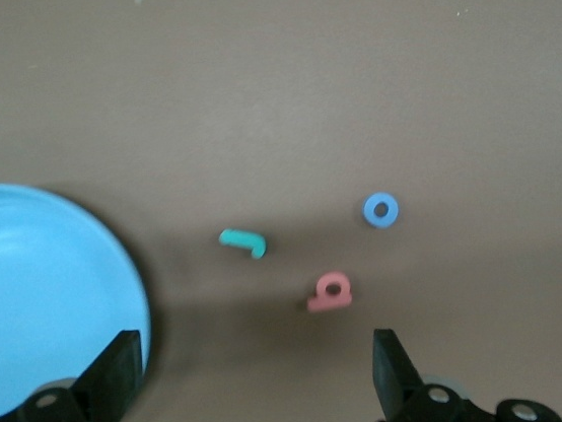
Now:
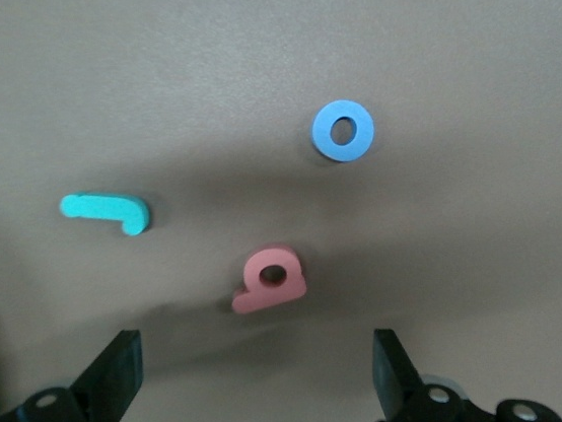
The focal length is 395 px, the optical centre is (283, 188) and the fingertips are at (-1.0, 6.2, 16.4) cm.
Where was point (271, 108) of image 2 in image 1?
[340, 193]
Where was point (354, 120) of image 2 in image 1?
[387, 204]
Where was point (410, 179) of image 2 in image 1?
[417, 240]
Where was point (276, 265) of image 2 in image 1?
[335, 284]
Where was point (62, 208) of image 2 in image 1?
[223, 238]
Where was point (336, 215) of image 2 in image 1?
[373, 257]
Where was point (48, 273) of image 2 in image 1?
[203, 276]
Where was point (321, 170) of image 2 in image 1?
[366, 231]
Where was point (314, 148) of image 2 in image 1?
[364, 218]
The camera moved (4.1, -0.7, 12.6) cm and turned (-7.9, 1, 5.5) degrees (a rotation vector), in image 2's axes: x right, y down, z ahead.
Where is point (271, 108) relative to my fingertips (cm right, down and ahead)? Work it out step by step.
Match in image 1: (340, 193)
Lens distortion: small
With the camera's turn undone = (340, 193) rotated by (7.9, -1, -5.5) degrees = (331, 133)
Parallax in x = 331 - 271 = 60 px
Pixels from centre = 331 - 283 = 48 px
Depth = (focal length · move right - pixels from centre · move ahead) / parallax = (395 · 4.1 - 48 · 12.6) / 60 = (1619.5 - 604.8) / 60 = 1014.7 / 60 = 16.9 cm
Right of the camera = (x - centre x) · depth / focal length = (271 - 283) · 16.9 / 395 = -0.5 cm
Down from the camera = (y - centre y) · depth / focal length = (108 - 188) · 16.9 / 395 = -3.4 cm
Offset = (right, down, depth) - fingertips = (-0.5, -3.4, 16.9) - (-1.0, 6.2, 16.4) = (0.5, -9.6, 0.5) cm
If I closed now, would that point be between the fingertips? no
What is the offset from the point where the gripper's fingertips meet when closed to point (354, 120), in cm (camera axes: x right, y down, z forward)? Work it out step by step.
Match in image 1: (387, 204)
Lens distortion: small
With the camera's turn undone = (387, 204) rotated by (7.9, -1, -5.5) degrees = (379, 140)
Parallax in x = 379 - 354 = 25 px
Pixels from centre = 379 - 283 = 96 px
Depth = (focal length · move right - pixels from centre · move ahead) / parallax = (395 · 4.1 - 96 · 12.6) / 25 = (1619.5 - 1209.6) / 25 = 409.9 / 25 = 16.4 cm
Right of the camera = (x - centre x) · depth / focal length = (354 - 283) · 16.4 / 395 = 2.9 cm
Down from the camera = (y - centre y) · depth / focal length = (120 - 188) · 16.4 / 395 = -2.8 cm
Offset = (right, down, depth) - fingertips = (2.9, -2.8, 16.4) - (-1.0, 6.2, 16.4) = (3.9, -9.0, 0.0) cm
If I closed now, would that point be between the fingertips? no
